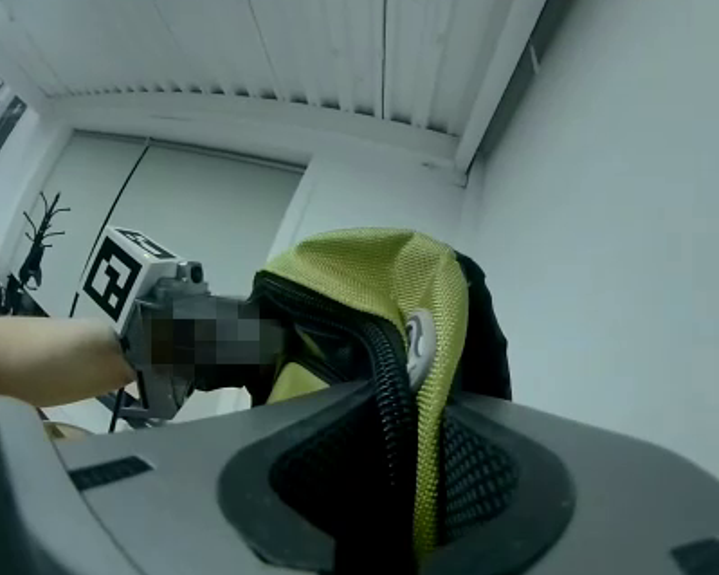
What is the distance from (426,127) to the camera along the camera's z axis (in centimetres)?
133.6

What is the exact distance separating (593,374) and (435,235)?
1086 millimetres

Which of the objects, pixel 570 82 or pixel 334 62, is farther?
pixel 334 62

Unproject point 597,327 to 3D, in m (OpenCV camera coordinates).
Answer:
(0.369, 0.073, 0.331)

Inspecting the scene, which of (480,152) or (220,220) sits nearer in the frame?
(480,152)

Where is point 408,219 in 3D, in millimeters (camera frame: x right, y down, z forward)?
(246, -353, 1352)

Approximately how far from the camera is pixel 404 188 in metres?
1.39

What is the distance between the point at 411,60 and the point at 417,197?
68.1 cm

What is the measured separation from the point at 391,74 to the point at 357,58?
0.18 meters

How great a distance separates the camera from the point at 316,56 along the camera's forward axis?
1.09 meters

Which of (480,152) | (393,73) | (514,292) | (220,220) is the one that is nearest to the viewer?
(514,292)

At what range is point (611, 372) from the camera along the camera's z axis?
281 mm

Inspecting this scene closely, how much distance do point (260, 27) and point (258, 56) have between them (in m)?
0.20

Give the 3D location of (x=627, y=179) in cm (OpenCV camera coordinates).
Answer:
(43.4, -17.0, 29.1)

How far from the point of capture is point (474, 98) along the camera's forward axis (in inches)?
40.77

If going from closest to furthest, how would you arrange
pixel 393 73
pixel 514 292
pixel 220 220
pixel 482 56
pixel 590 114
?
1. pixel 590 114
2. pixel 514 292
3. pixel 482 56
4. pixel 393 73
5. pixel 220 220

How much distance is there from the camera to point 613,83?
31.5 cm

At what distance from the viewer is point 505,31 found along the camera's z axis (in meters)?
0.55

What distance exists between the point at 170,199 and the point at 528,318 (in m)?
2.21

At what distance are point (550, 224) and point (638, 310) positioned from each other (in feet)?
1.17

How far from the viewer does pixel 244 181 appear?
66.13 inches

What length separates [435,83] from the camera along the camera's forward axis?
1041mm

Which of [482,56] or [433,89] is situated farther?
[433,89]
